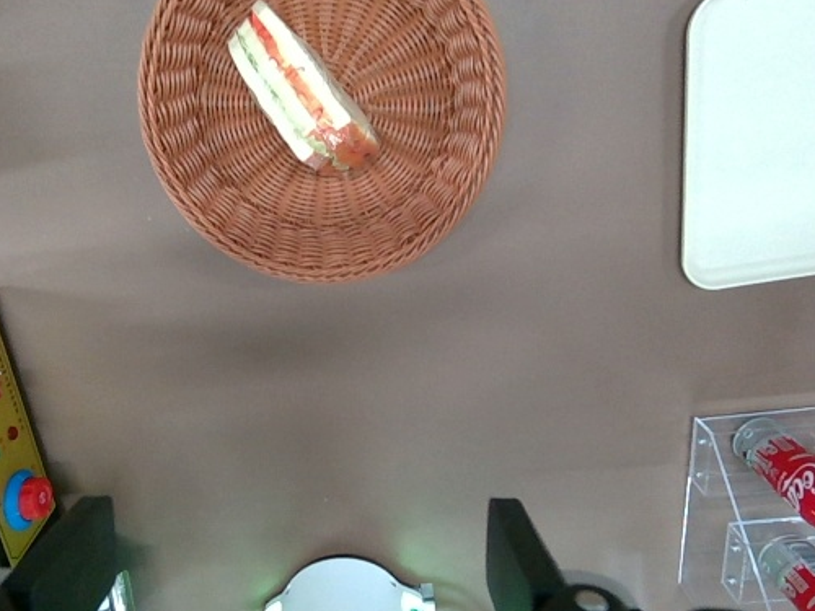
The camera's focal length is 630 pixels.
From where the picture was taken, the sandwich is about 44.0 centimetres away.
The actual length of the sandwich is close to 14.4 centimetres.
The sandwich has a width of 5.4 centimetres.
